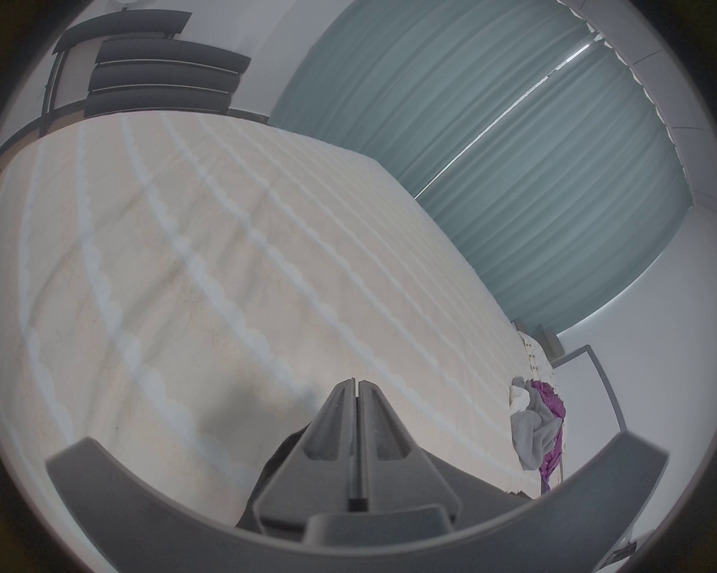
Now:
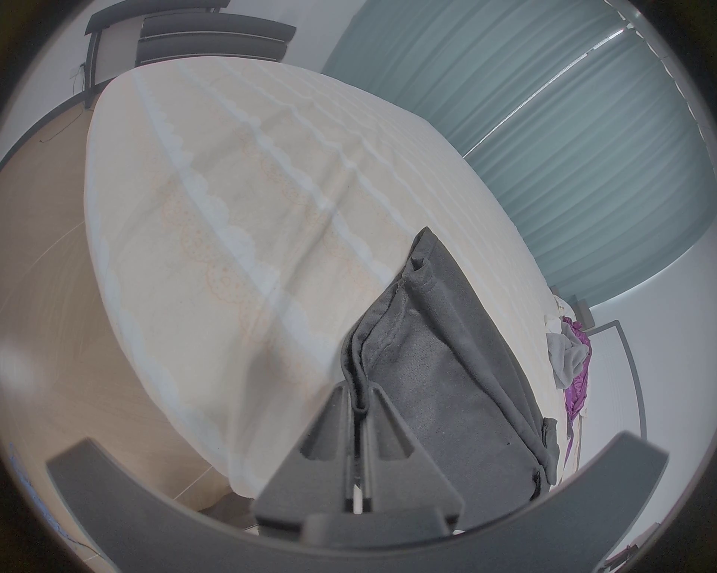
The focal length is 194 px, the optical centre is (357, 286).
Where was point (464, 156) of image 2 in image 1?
[416, 196]
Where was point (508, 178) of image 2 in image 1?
[463, 215]
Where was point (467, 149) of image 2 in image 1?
[421, 188]
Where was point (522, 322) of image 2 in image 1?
[473, 446]
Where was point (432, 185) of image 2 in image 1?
[335, 293]
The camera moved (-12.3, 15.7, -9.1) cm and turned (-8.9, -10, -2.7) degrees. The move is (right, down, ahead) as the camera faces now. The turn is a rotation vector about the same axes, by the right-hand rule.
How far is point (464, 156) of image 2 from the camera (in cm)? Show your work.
Match in image 1: (416, 196)
Lens distortion: too large to triangulate
Estimated depth ~ 121.8 cm
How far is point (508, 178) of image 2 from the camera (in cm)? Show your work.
Match in image 1: (463, 215)
Lens distortion: too large to triangulate
Estimated depth ~ 111.4 cm
